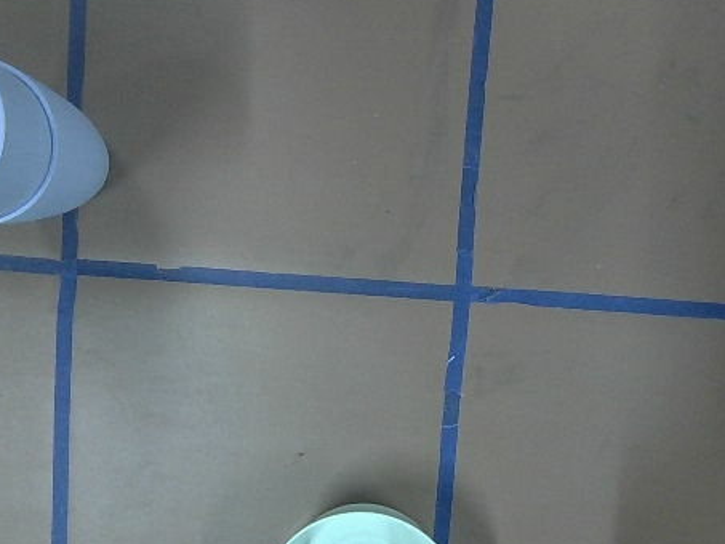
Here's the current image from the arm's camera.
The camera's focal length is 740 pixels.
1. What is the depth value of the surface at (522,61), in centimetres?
Roughly 44.6 cm.
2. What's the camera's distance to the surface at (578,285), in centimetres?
Roughly 45.3 cm.
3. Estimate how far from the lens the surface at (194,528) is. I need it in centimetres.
Roughly 47.1 cm.
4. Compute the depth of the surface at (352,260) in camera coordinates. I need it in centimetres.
Roughly 45.7 cm.
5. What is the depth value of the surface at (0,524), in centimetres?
Roughly 47.4 cm.
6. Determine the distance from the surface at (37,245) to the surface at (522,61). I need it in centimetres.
Roughly 31.6 cm.
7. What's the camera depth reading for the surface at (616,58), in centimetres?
Roughly 44.4 cm.
